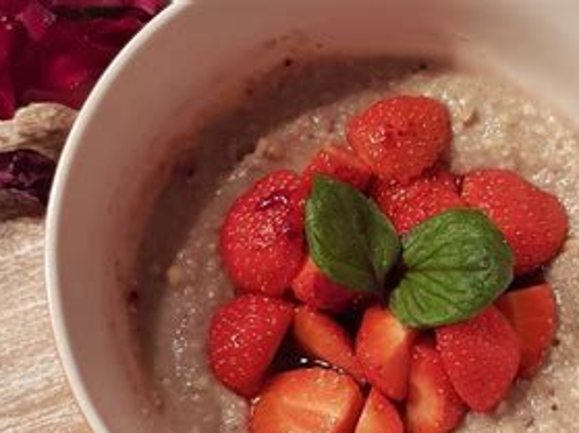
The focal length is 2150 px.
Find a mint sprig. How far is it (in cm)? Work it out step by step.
Pixel: (424, 255)
Edge pixels: (306, 222), (505, 289)
Apparent span = sqrt((505 - 306)^2 + (289 - 222)^2) = 210 px
True span: about 4.8 cm
Depth = focal length * true span / apparent span = 2150 * 4.8 / 210 = 49.1 cm
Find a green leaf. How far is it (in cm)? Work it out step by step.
Pixel: (451, 270)
Edge pixels: (401, 320), (494, 226)
Apparent span = sqrt((494 - 401)^2 + (320 - 226)^2) = 132 px
True span: about 3.0 cm
Depth = focal length * true span / apparent span = 2150 * 3.0 / 132 = 48.9 cm
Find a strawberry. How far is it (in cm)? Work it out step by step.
Pixel: (264, 235)
Edge pixels: (254, 291), (279, 172)
Apparent span = sqrt((279 - 254)^2 + (291 - 172)^2) = 122 px
True span: about 2.8 cm
Depth = focal length * true span / apparent span = 2150 * 2.8 / 122 = 49.3 cm
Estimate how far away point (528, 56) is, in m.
0.527
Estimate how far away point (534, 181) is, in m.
0.525
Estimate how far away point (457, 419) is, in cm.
50.2
